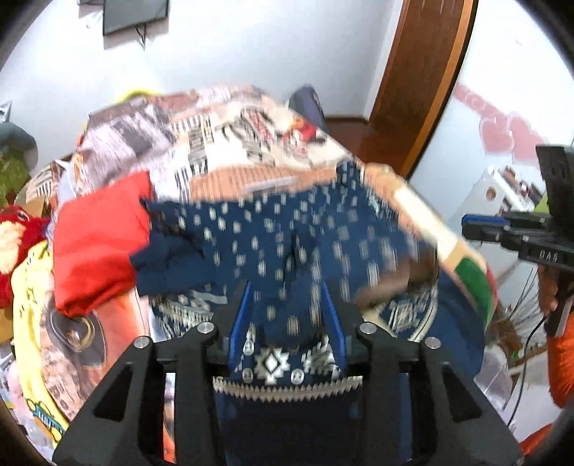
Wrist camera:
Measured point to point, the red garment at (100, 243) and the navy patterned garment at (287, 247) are 30.1 centimeters apart.
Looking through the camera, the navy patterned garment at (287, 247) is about 27.9 centimeters away.
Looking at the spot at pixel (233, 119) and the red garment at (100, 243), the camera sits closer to the red garment at (100, 243).
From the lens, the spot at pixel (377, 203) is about 37.8 centimeters away.
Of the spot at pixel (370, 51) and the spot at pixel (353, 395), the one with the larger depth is the spot at pixel (370, 51).
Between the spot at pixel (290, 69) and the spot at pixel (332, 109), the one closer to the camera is the spot at pixel (290, 69).
